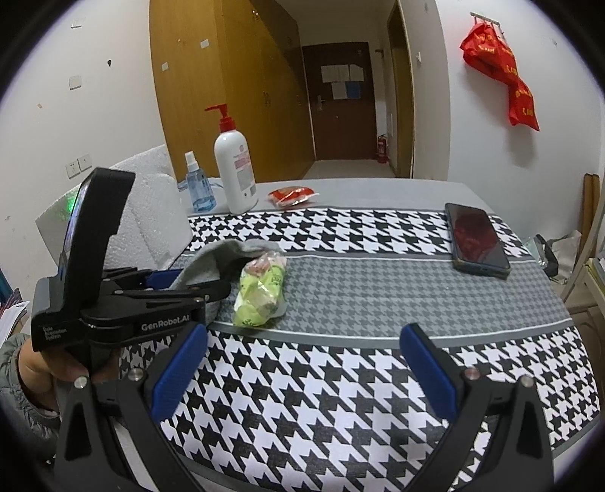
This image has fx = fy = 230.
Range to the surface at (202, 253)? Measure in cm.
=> ~19.9 cm
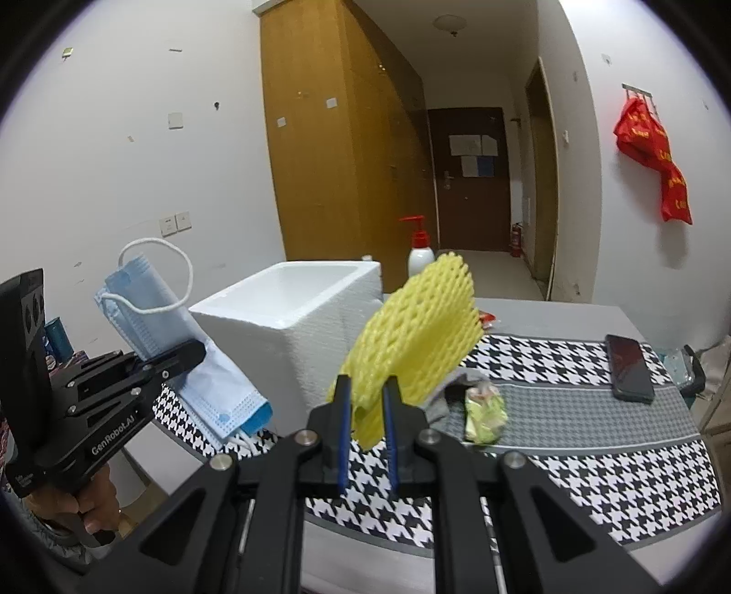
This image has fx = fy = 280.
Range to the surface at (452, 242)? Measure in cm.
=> ~383.7 cm
